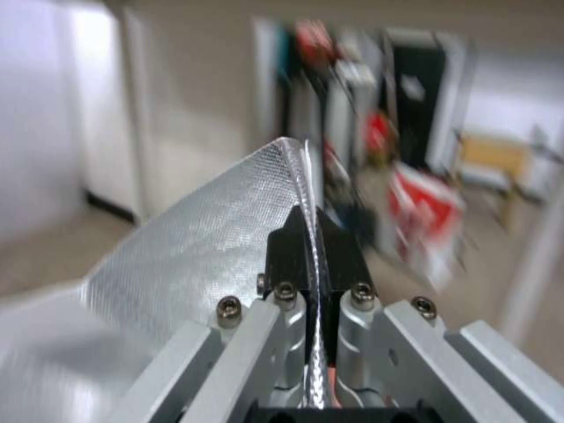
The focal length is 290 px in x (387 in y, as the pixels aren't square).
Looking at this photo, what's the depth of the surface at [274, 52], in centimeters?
I'd estimate 102.4 cm.
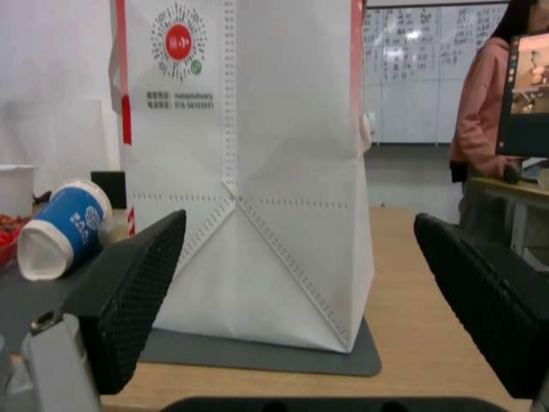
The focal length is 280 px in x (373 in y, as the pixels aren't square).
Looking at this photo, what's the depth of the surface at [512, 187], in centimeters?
I'd estimate 108.7 cm.
